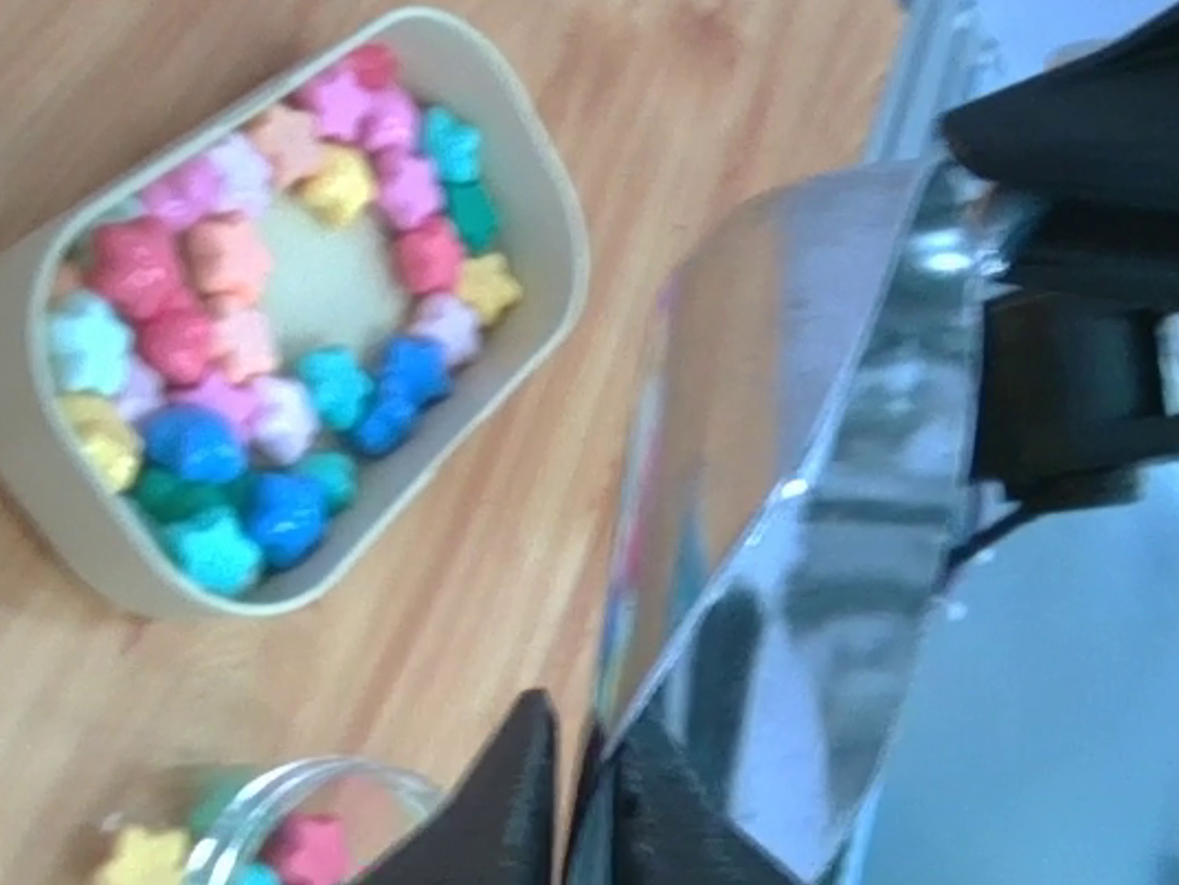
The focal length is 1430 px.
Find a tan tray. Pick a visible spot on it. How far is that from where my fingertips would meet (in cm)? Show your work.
Where the fingertips would meet: pixel (581, 727), depth ≈ 14.9 cm
Tan tray: pixel (330, 297), depth ≈ 40.4 cm
Ahead = object depth - fingertip depth = 40.4 - 14.9 = 25.5 cm
Right of the fingertips ≈ -7.2 cm
Down from the fingertips ≈ -8.9 cm
Distance = √(ahead² + right² + down²) = √(25.5² + (-7.2)² + (-8.9)²) = 28.0 cm
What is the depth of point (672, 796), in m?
0.11
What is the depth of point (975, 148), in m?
0.21
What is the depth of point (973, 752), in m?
0.70
